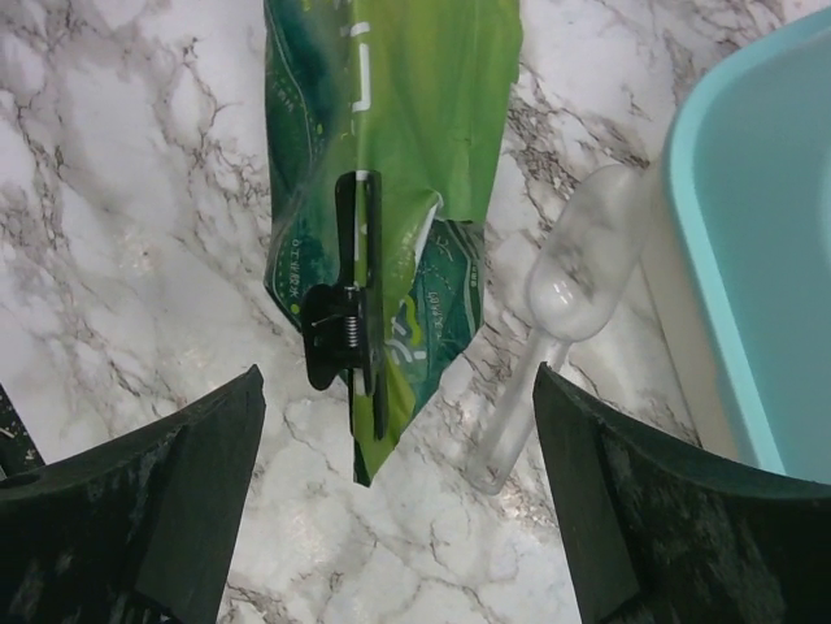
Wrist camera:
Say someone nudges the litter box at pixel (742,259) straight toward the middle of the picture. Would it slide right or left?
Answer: Left
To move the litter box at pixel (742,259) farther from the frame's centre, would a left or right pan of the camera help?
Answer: Left
